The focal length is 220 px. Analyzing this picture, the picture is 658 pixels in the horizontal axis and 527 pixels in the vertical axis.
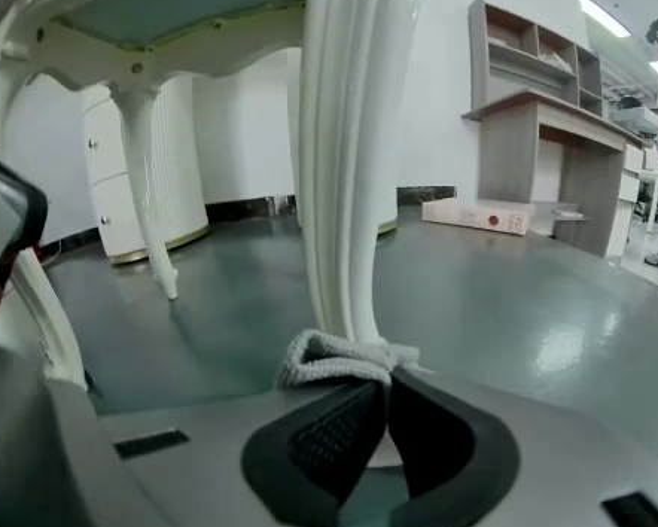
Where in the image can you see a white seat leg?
(352, 94)

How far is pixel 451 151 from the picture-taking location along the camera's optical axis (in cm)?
83.6

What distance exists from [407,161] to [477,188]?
1.212 ft

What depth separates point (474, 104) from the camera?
2.391ft

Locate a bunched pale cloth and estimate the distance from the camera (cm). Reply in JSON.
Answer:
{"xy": [343, 355], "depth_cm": 10.1}

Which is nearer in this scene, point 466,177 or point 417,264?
point 417,264

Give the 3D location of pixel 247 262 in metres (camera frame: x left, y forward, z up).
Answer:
(0.174, 0.490, 0.001)

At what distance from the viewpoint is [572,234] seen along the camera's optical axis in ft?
2.457

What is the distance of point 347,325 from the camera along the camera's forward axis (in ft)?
0.405

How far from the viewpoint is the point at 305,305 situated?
303 mm

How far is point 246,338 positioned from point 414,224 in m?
0.558

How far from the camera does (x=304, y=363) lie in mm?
96

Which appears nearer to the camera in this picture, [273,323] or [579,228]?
[273,323]

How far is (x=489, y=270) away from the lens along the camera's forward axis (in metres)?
0.311

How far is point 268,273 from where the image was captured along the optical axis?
16.72 inches

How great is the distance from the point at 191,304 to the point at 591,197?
1.525 meters

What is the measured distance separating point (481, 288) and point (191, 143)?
95.2cm

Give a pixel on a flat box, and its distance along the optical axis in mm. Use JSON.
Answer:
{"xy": [480, 215], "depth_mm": 508}

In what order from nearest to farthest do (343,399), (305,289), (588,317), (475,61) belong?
(343,399)
(588,317)
(305,289)
(475,61)

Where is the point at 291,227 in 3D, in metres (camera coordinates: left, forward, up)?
(0.128, 0.764, 0.120)
